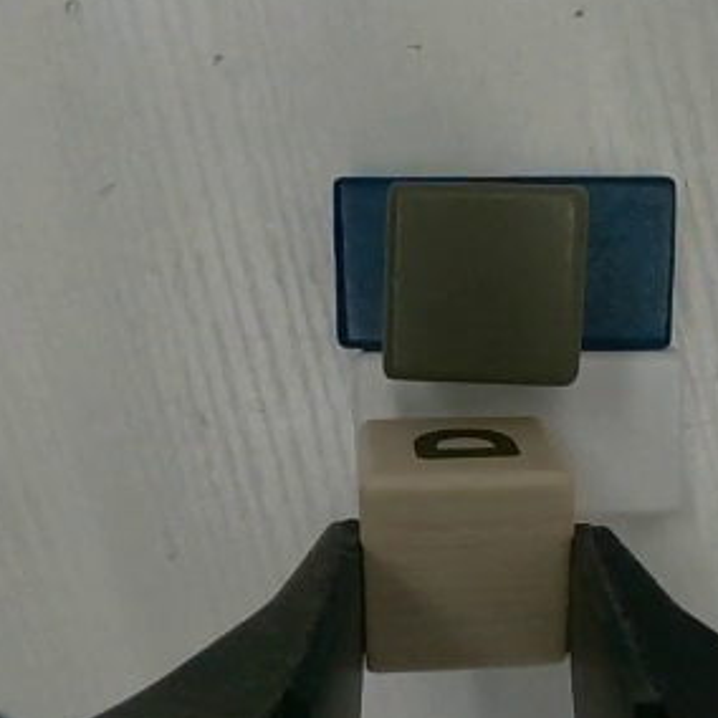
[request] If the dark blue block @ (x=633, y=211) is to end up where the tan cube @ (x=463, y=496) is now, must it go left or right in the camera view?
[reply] left
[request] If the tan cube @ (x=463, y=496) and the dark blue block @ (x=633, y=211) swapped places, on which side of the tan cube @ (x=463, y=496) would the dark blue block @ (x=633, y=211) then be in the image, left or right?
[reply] left
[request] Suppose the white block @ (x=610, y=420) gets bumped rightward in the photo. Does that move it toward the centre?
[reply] no
